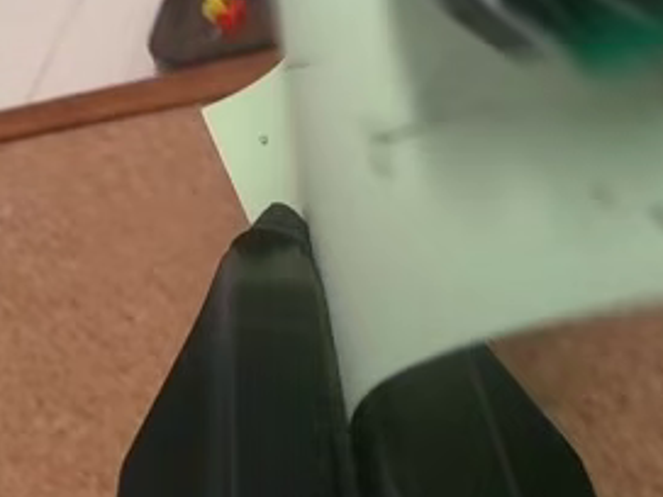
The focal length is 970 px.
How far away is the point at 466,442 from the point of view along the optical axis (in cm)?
6.5

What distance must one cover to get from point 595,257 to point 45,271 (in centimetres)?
20.6

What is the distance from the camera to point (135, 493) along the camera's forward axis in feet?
0.210

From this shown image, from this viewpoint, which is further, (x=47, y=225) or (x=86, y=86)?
(x=86, y=86)

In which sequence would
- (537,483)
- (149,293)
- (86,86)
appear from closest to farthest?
(537,483)
(149,293)
(86,86)

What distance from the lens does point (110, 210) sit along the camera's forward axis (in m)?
0.263

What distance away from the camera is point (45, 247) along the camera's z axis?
0.260 metres

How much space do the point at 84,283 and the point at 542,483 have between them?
0.195 metres

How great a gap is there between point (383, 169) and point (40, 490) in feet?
0.513

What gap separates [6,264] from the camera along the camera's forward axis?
0.852ft

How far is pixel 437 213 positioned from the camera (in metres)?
0.067

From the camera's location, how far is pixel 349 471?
0.212ft

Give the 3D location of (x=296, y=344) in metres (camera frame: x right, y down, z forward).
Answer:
(-0.003, 0.007, 0.069)

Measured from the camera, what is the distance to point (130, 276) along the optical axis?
0.240m

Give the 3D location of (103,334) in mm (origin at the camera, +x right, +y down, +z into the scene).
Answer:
(-54, 21, 228)

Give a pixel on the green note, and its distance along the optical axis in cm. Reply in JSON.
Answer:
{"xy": [525, 149], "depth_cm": 6.8}
